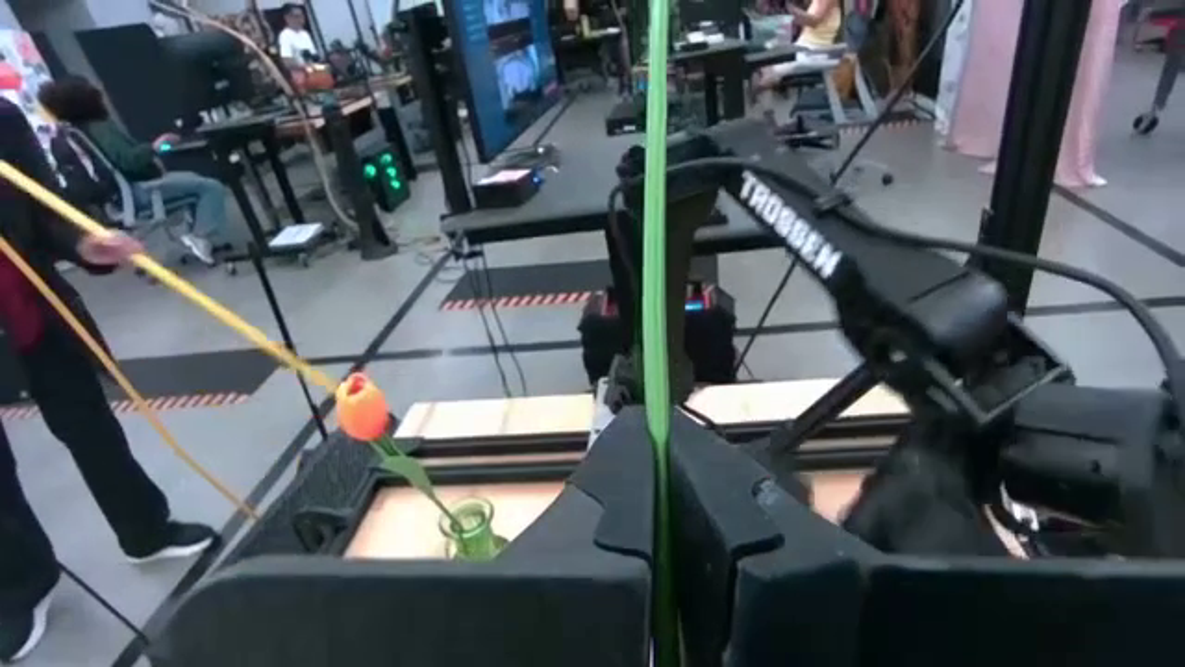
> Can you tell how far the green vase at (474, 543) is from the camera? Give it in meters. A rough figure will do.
0.54 meters
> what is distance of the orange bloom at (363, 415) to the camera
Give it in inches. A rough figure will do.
16 inches
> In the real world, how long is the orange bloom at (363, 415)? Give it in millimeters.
47 millimeters
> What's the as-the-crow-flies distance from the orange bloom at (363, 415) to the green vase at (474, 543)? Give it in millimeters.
201 millimeters
